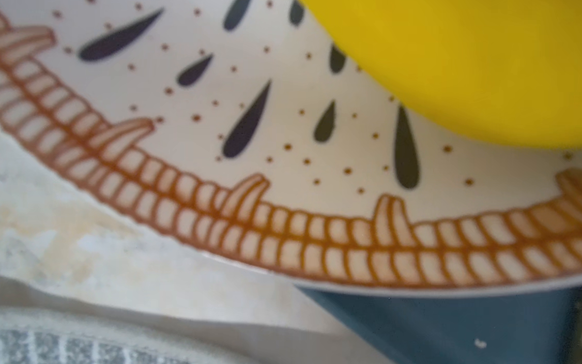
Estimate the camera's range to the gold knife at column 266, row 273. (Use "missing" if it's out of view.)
missing
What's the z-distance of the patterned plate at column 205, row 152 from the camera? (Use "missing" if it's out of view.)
3.0 inches
